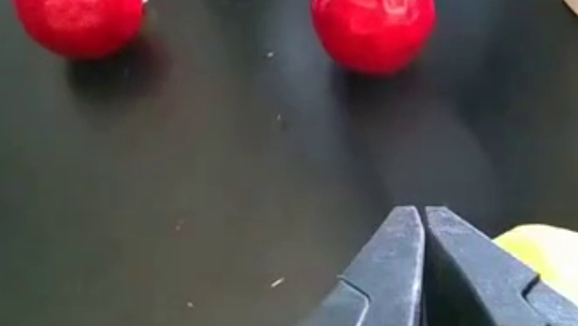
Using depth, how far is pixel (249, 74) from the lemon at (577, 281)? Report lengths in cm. It comes to 22.1 cm.
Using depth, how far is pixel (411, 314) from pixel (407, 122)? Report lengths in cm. It comes to 24.5 cm.
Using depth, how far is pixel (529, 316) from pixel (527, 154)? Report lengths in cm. It comes to 23.4 cm.
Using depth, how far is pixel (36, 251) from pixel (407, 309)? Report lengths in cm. It comes to 26.4 cm.
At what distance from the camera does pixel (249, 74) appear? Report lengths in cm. Its depth is about 34.5 cm.
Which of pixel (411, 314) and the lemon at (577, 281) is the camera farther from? The lemon at (577, 281), by depth.
